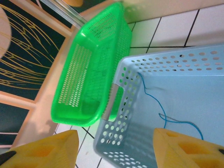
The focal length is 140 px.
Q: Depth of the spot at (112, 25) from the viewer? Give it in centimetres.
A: 49
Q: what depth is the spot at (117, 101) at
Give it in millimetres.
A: 309
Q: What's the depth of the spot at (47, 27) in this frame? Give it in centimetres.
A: 56
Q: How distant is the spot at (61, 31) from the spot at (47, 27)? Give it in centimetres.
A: 6
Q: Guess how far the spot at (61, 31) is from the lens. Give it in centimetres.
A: 60
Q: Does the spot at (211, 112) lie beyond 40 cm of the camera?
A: nope
